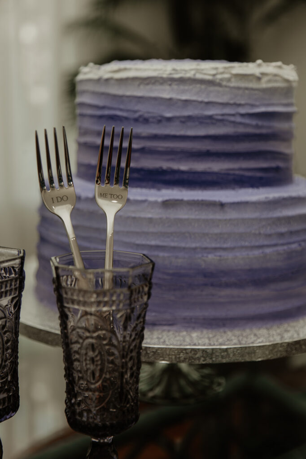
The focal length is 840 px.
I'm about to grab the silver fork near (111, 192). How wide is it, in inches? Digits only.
1.0
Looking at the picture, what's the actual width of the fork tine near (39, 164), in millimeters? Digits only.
3
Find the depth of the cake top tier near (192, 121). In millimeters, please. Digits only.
853
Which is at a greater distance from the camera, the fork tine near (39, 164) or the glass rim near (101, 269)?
fork tine
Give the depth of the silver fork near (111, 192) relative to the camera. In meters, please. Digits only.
0.670
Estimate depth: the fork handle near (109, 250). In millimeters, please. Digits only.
605
